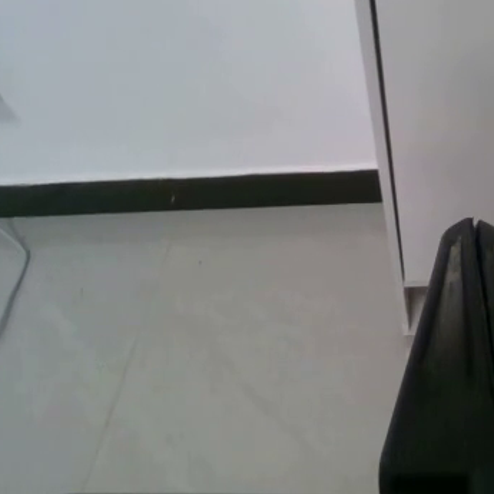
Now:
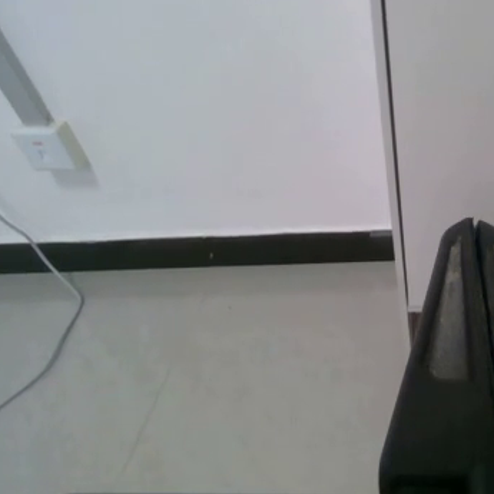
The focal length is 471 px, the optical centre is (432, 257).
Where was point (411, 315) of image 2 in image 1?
[408, 292]
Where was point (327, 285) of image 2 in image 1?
[310, 234]
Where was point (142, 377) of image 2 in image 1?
[105, 348]
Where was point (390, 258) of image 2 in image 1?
[382, 200]
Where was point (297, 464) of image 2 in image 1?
[283, 451]
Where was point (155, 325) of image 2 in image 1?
[115, 285]
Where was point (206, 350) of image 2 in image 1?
[176, 315]
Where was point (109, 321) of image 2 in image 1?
[62, 280]
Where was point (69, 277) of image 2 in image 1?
[9, 225]
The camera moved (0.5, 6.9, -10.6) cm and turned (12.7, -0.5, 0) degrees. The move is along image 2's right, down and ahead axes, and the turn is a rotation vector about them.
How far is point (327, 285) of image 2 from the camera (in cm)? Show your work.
Same point in image 1: (310, 234)
Lens distortion: small
Corrected for the turn = (310, 234) rotated by (-12.7, 0.5, 0) degrees = (313, 339)
Disparity in y = 339 − 285 = 54 px
Pixels from centre = 339 − 257 = 82 px
Depth = (focal length × move down − pixels from centre × move ahead) / disparity = (471 × 6.9 − 82 × (-10.6)) / 54 = (3249.9 − (-869.2)) / 54 = 4119.1 / 54 = 76.3 cm
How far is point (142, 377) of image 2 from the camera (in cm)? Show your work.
Same point in image 1: (105, 348)
Lens distortion: small
Corrected for the turn = (105, 348) rotated by (-12.7, 0.5, 0) degrees = (88, 462)
Disparity in y = 462 − 377 = 85 px
Pixels from centre = 462 − 257 = 205 px
Depth = (focal length × move down − pixels from centre × move ahead) / disparity = (471 × 6.9 − 205 × (-10.6)) / 85 = (3249.9 − (-2173)) / 85 = 5422.9 / 85 = 63.8 cm
